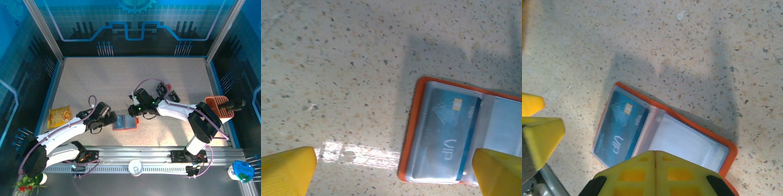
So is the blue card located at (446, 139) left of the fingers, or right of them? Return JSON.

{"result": "right"}

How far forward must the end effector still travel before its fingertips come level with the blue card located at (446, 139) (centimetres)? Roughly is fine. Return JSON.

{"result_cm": 5}

